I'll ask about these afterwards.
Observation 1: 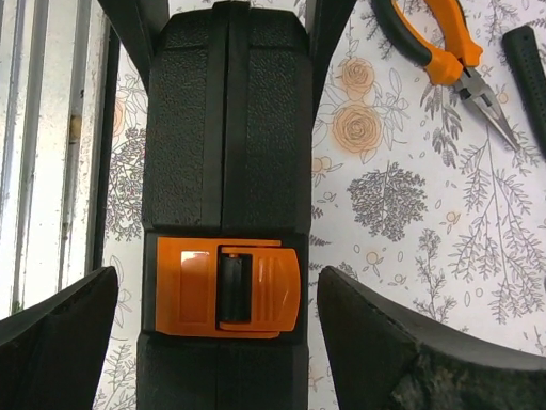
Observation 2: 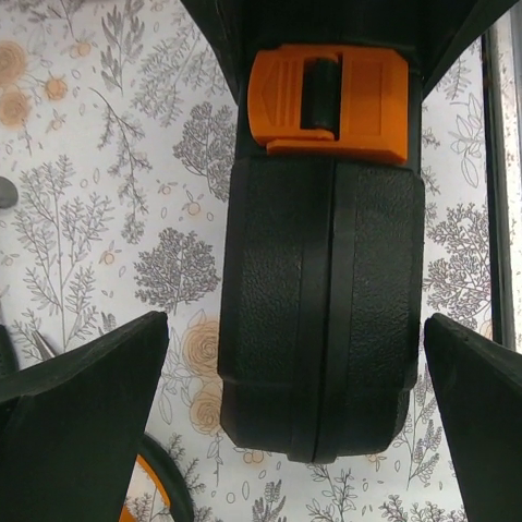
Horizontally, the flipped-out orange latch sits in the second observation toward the right.
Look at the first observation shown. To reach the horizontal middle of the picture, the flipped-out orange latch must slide right.
